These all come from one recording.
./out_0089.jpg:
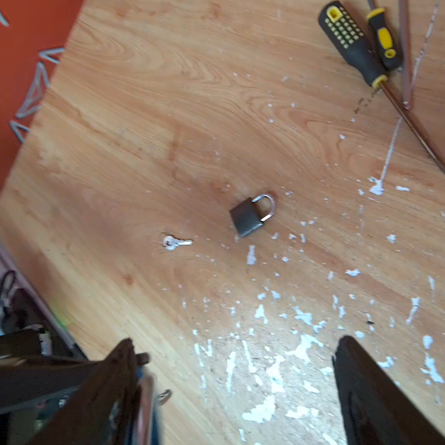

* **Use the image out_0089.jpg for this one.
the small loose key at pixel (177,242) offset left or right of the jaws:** left by 7 cm
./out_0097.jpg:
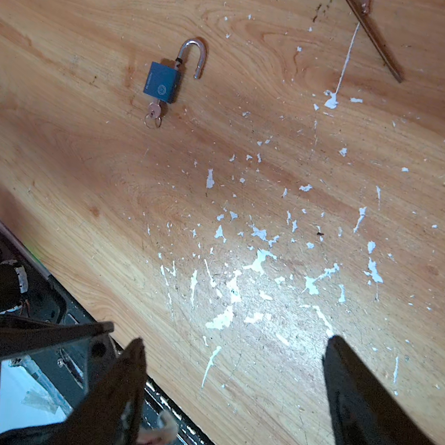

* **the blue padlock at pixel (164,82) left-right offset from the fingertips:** left by 8 cm
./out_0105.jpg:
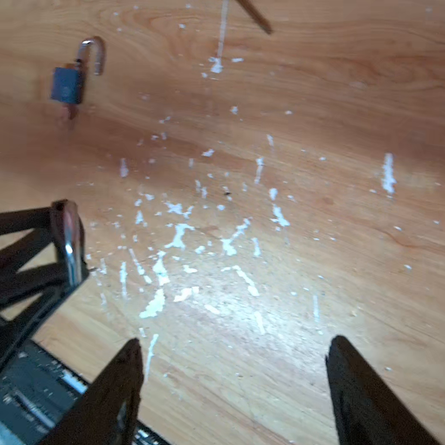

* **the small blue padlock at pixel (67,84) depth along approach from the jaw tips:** 28 cm
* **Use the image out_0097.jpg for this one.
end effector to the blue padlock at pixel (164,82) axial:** 28 cm
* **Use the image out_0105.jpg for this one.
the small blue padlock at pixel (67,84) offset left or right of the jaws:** left by 19 cm
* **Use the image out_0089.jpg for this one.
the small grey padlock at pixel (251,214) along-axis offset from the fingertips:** 20 cm
